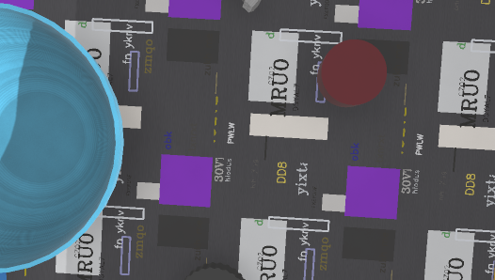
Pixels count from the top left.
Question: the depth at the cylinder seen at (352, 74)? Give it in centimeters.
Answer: around 29.5 cm

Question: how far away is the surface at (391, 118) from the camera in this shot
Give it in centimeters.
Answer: around 32.5 cm

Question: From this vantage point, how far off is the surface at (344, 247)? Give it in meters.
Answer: around 0.330 m

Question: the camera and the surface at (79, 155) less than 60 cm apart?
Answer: yes

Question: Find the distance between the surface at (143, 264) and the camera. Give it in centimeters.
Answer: around 34.3 cm

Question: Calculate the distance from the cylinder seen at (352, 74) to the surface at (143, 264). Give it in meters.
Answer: around 0.224 m

